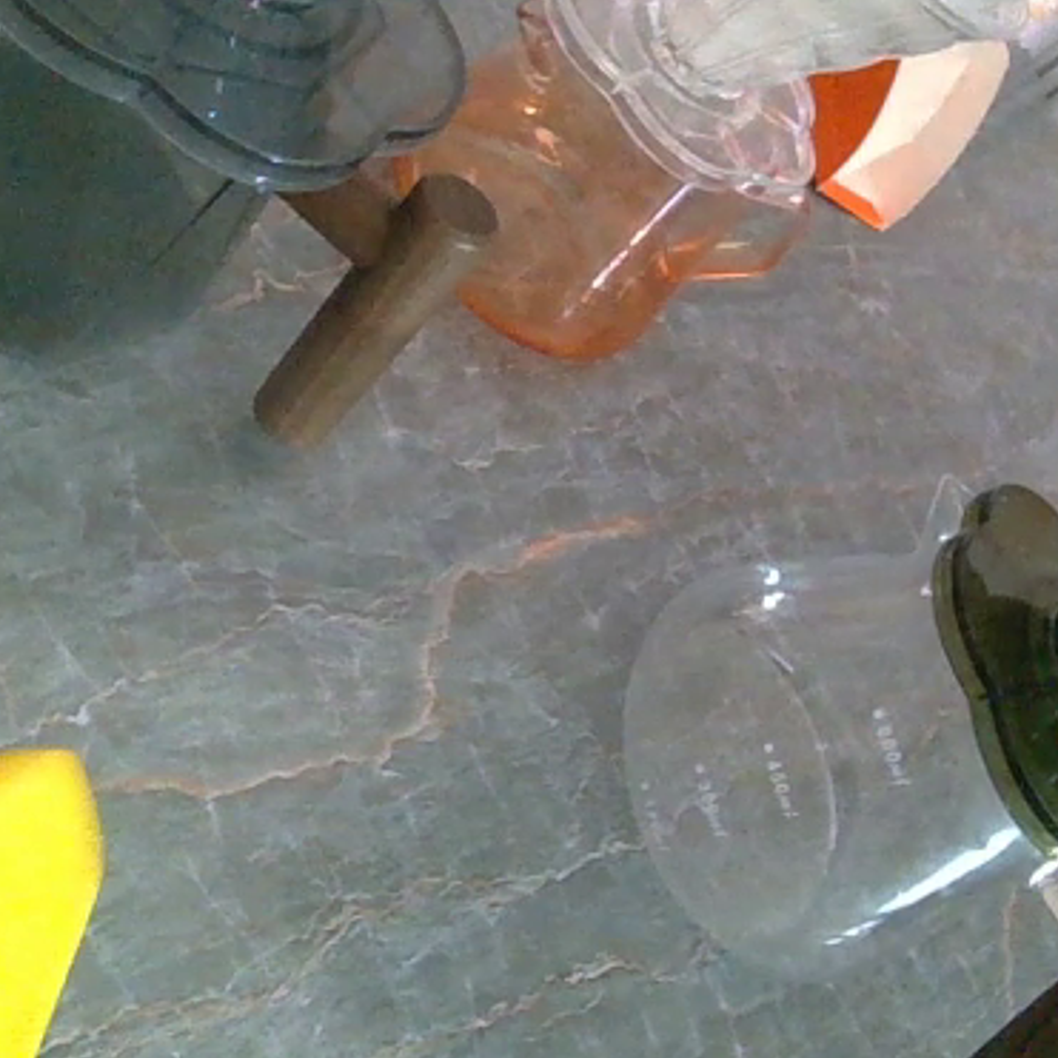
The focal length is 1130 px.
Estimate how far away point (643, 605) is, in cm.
34.0
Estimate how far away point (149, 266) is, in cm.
23.6
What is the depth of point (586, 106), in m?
0.297
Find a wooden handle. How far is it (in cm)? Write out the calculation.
Location: (446, 226)
Opposite edges: (340, 284), (408, 340)
Span in pixels = sqrt((408 - 340)^2 + (340 - 284)^2) = 88 px
Actual span: about 1.8 cm
Distance from the camera = focal length * actual span / span in pixels = 1130 * 1.8 / 88 = 23.1 cm
